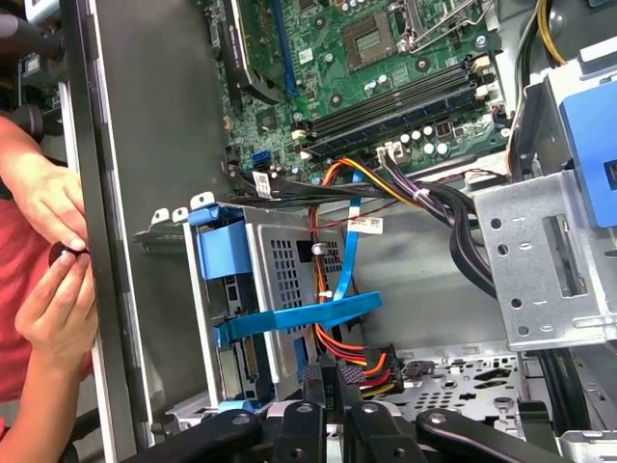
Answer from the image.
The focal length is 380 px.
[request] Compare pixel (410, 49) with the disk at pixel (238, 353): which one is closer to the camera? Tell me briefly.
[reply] The disk at pixel (238, 353) is nearer the lens.
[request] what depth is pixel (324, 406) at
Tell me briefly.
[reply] It's 122 mm away.
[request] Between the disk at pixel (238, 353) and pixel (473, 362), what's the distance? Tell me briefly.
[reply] That's roughly 179 mm.
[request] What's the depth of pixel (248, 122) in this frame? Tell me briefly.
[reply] Estimated at 378 mm.
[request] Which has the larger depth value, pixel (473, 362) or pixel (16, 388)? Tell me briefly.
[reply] Farther: pixel (16, 388)
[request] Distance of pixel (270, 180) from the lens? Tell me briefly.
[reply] Somewhere near 279 mm.
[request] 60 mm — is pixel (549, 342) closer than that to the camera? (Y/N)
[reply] N
